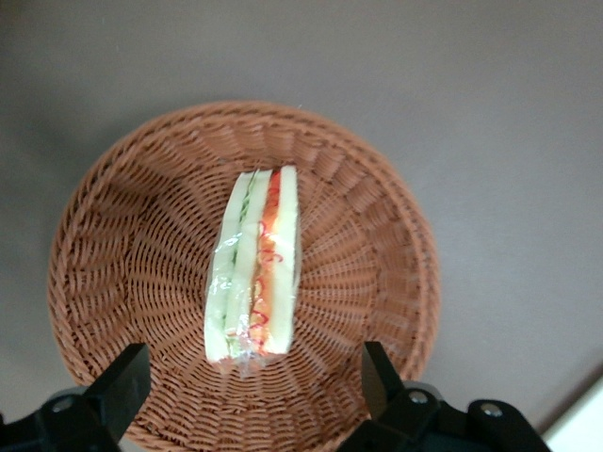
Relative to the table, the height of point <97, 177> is 0.06 m.
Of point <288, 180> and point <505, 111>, point <505, 111> is lower.
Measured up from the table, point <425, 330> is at 0.05 m.
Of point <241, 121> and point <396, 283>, point <241, 121> is higher.
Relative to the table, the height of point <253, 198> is 0.05 m.
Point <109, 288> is 0.03 m above the table.
